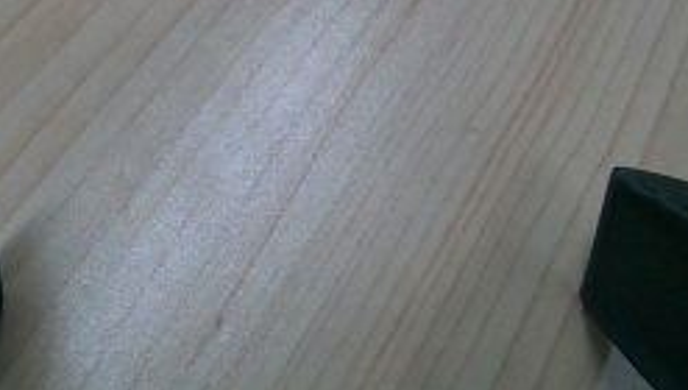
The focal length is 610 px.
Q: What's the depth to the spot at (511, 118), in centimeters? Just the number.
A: 11.8
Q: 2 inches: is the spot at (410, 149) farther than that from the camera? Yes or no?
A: Yes
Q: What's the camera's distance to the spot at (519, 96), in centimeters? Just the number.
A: 12.0
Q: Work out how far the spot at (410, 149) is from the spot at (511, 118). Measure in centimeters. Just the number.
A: 2.0
